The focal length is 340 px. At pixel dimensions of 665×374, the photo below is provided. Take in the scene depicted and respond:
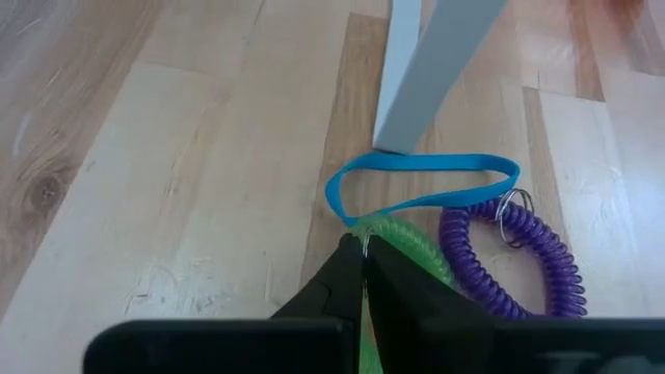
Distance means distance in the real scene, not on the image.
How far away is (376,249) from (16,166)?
0.436 feet

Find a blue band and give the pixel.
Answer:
[422, 179]

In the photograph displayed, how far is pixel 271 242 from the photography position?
0.394 feet

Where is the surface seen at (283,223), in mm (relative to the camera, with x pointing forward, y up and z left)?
(123, -12, 19)

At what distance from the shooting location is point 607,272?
13.1cm

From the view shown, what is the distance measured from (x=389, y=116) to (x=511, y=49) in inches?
4.07

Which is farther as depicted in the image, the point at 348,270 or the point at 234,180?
the point at 234,180

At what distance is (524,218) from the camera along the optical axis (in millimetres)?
126

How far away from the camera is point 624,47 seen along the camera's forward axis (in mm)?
184

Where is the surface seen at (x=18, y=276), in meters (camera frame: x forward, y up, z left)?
(0.107, -0.028, 0.101)

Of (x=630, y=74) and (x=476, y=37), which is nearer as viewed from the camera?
(x=476, y=37)

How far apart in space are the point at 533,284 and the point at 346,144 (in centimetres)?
8.9

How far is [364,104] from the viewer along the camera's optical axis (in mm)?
149

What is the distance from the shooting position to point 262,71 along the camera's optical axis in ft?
0.490

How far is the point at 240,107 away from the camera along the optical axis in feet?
0.462

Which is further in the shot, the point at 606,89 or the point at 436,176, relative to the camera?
the point at 606,89

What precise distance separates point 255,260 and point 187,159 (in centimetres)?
4.8

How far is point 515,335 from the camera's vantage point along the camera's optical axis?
3.5 cm
